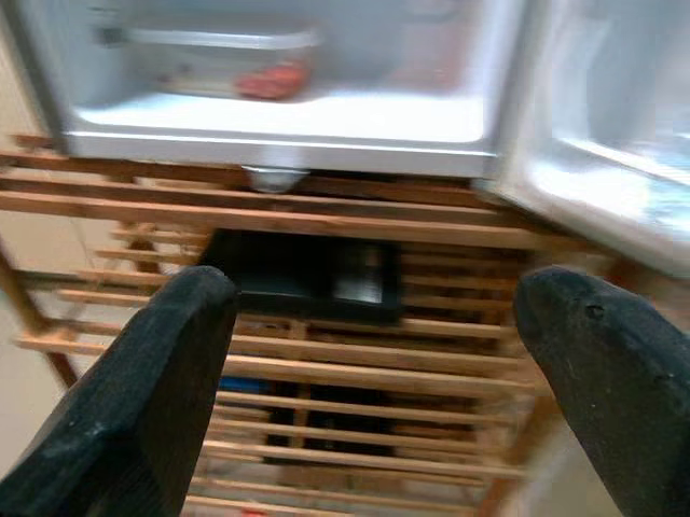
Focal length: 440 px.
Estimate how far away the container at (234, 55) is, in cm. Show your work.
Real size ≈ 18.2 cm
Edges: (137, 48), (313, 61)
Size in the image = √((313 − 137)² + (61 − 48)²) = 176 px
Distance from the camera = focal length × real size ÷ size in the image = 440 × 18.2 ÷ 176 = 45.5 cm
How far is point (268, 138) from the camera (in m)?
0.385
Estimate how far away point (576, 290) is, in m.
0.081
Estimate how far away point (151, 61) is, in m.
0.449
